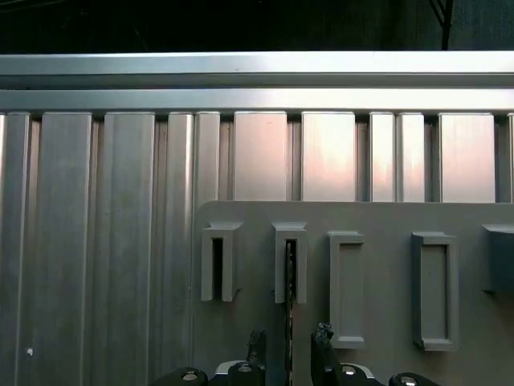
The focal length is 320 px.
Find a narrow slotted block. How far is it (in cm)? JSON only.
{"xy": [434, 248], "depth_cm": 16.6}
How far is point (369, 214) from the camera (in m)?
0.176
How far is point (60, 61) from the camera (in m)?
0.190
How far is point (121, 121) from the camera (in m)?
0.189
